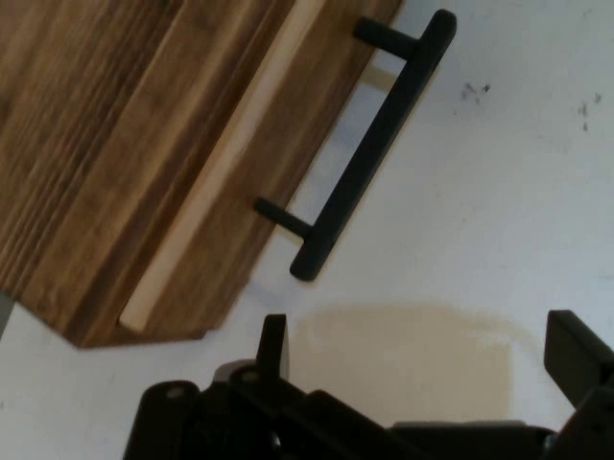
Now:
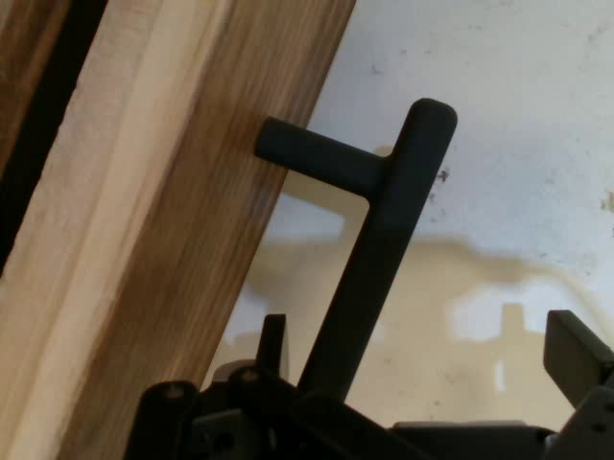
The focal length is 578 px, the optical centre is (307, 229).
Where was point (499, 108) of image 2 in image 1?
[525, 51]
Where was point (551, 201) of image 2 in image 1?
[548, 107]
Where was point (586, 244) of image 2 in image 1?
[566, 132]
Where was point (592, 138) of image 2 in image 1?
[578, 72]
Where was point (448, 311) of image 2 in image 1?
[478, 167]
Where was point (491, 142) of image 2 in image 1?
[518, 70]
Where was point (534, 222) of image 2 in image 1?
[537, 118]
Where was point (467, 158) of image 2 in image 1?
[502, 79]
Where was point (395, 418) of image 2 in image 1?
[437, 225]
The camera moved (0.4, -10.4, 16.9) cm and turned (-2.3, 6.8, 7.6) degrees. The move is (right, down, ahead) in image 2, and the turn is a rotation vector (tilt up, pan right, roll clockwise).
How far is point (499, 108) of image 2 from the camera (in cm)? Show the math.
Match in image 1: (525, 51)
Lens distortion: small
Without the rotation = (525, 51) rotated by (2.3, -6.8, -7.6) degrees = (426, 9)
Shift in y = 9 - 108 = -99 px
Pixels from centre = 9 - 229 = -220 px
Depth = (focal length * move down - pixels from centre * move ahead) / shift = (578 * (-10.4) - (-220) * 16.9) / (-99) = (-6011.2 - (-3718)) / (-99) = -2293.2 / (-99) = 23.2 cm
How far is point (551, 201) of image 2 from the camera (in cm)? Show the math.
Match in image 1: (548, 107)
Lens distortion: small
Without the rotation = (548, 107) rotated by (2.3, -6.8, -7.6) degrees = (454, 62)
Shift in y = 62 - 201 = -139 px
Pixels from centre = 62 - 229 = -167 px
Depth = (focal length * move down - pixels from centre * move ahead) / shift = (578 * (-10.4) - (-167) * 16.9) / (-139) = (-6011.2 - (-2822.3)) / (-139) = -3188.9 / (-139) = 22.9 cm
